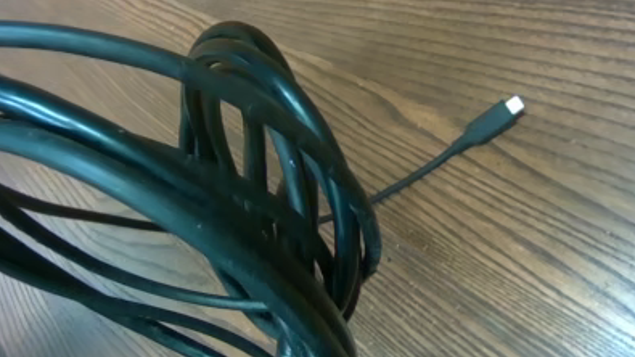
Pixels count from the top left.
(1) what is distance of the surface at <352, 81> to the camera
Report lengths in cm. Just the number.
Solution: 34
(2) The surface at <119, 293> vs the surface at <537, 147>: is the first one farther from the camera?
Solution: Yes.
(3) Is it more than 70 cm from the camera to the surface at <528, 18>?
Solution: No.
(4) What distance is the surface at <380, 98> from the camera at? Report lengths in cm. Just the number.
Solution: 32
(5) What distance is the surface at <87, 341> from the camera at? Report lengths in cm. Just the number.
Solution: 40
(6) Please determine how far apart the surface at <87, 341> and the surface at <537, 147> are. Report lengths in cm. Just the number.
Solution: 35
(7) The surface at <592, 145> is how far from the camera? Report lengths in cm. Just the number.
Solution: 23
